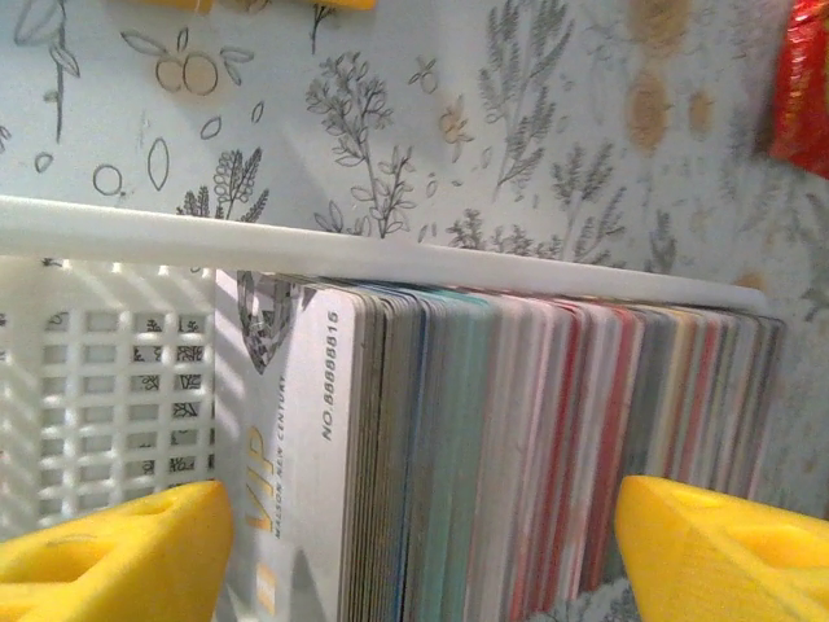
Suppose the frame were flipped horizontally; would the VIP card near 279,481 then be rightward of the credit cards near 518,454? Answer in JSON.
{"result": "yes"}
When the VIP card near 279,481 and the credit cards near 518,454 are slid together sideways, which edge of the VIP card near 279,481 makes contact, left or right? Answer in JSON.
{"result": "right"}
